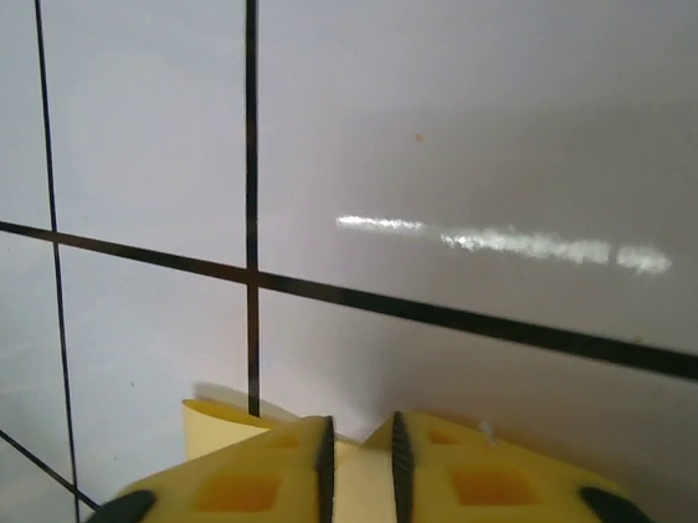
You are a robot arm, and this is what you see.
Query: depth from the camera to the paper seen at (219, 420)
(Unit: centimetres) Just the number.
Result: 13
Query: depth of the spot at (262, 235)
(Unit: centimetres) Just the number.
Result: 11
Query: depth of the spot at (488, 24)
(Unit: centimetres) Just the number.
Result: 8
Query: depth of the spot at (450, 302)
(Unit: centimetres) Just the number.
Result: 9
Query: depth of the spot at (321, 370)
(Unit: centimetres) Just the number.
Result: 11
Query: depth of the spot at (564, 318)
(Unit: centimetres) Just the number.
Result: 8
